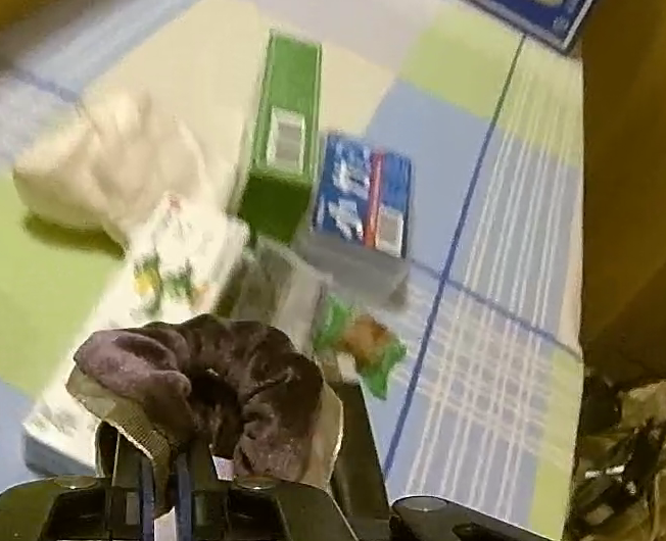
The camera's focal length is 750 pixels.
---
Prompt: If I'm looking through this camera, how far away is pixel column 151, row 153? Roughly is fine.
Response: around 327 millimetres

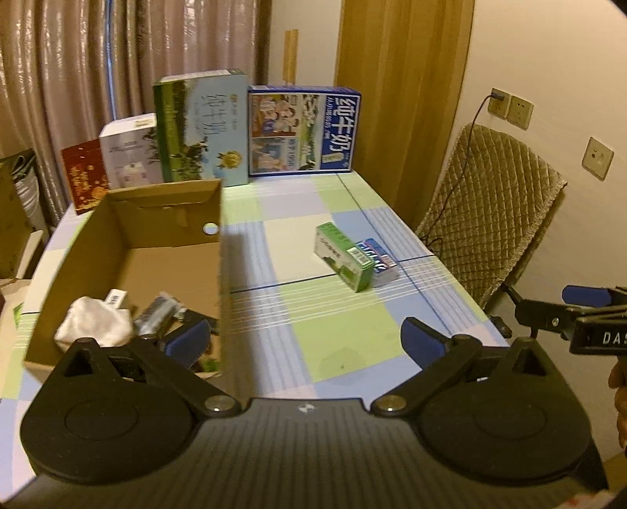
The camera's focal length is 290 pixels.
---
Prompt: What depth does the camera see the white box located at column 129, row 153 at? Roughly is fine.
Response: around 532 millimetres

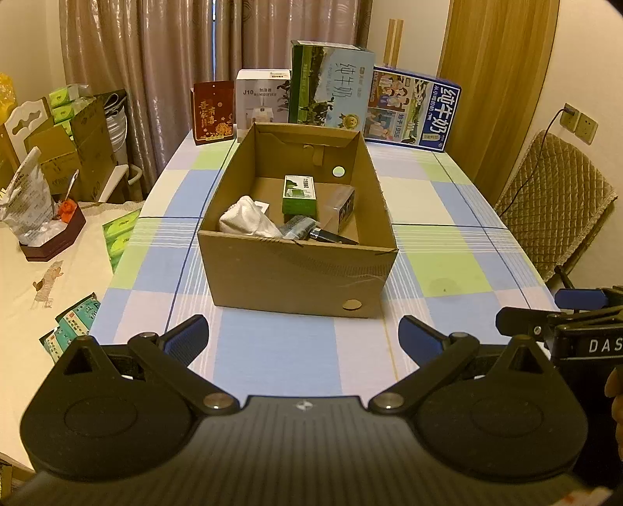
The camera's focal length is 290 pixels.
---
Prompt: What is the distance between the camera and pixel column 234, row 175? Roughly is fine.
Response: around 430 millimetres

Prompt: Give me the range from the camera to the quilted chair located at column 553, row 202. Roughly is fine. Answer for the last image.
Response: around 727 millimetres

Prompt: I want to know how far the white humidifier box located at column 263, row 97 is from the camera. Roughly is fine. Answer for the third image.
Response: around 647 millimetres

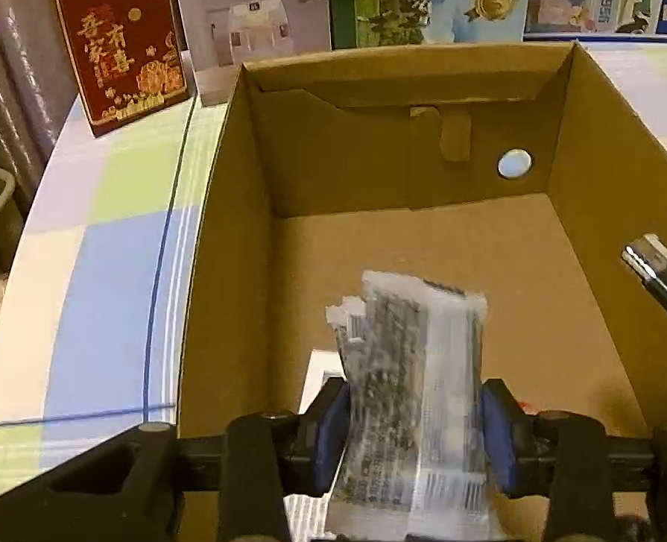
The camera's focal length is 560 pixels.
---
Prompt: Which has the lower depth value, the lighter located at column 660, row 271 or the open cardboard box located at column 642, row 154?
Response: the lighter

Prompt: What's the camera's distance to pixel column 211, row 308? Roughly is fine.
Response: around 218 millimetres

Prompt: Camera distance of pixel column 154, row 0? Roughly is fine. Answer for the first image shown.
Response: around 488 millimetres

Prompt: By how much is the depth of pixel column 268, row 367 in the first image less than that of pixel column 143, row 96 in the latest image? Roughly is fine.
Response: 353 millimetres

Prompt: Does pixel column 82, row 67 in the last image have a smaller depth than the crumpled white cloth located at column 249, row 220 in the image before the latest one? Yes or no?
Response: no

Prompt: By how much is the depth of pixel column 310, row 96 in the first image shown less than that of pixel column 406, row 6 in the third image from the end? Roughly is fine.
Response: 229 millimetres

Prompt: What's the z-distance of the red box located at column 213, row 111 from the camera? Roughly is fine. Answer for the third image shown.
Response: around 659 millimetres

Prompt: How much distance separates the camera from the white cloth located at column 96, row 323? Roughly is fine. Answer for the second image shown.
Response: around 265 millimetres

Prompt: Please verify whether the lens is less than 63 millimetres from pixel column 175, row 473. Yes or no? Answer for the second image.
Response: yes

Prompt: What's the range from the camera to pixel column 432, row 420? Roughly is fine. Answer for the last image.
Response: around 139 millimetres

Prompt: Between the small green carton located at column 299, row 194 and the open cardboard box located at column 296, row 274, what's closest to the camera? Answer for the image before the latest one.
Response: the open cardboard box

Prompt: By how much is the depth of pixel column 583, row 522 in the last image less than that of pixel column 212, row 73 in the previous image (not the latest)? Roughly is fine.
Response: 1261 millimetres

